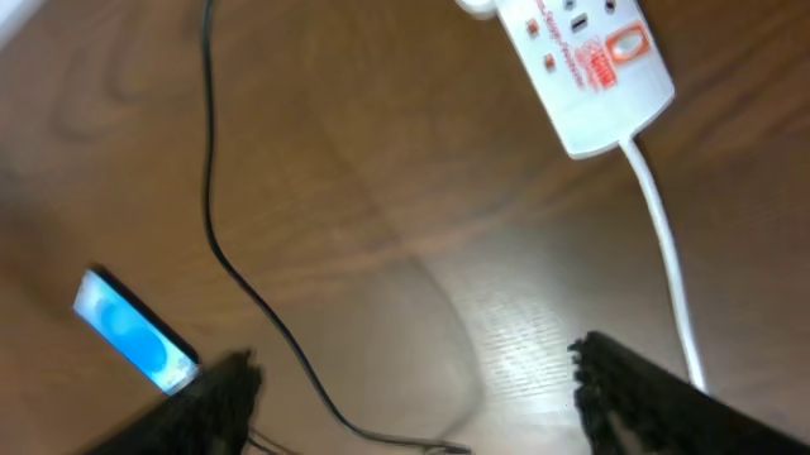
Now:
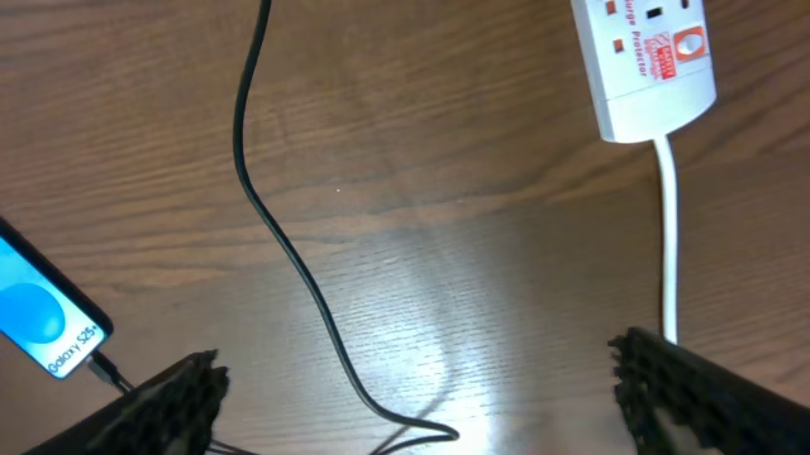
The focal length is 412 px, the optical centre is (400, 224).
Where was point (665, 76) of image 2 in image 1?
[604, 83]
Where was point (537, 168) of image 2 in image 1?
[508, 190]
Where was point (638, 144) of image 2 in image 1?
[606, 148]
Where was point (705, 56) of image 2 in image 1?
[650, 52]
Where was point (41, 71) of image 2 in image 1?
[123, 171]
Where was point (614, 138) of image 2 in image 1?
[568, 153]
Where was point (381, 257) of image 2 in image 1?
[383, 287]
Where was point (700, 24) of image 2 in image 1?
[636, 19]
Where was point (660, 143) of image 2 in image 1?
[625, 146]
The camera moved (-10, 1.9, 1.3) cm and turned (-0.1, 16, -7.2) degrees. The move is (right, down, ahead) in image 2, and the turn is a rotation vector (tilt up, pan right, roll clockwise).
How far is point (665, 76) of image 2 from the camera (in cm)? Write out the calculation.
Same point in image 1: (604, 83)
Lens distortion: small
Corrected for the turn = (604, 83) rotated by (0.1, -16, 7.2) degrees = (490, 113)
Shift in x = 490 - 665 = -175 px
Pixels from centre = 490 - 400 = 90 px
Depth = (focal length × move right - pixels from centre × move ahead) / shift = (412 × (-10) - 90 × 1.3) / (-175) = (-4120 - 117) / (-175) = -4237 / (-175) = 24.2 cm
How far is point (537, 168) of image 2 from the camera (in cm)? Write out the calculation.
Same point in image 1: (508, 190)
Lens distortion: small
Corrected for the turn = (508, 190) rotated by (0.1, -16, 7.2) degrees = (394, 197)
Shift in x = 394 - 537 = -143 px
Pixels from centre = 394 - 400 = -6 px
Depth = (focal length × move right - pixels from centre × move ahead) / shift = (412 × (-10) - (-6) × 1.3) / (-143) = (-4120 - (-7.8)) / (-143) = -4112.2 / (-143) = 28.8 cm
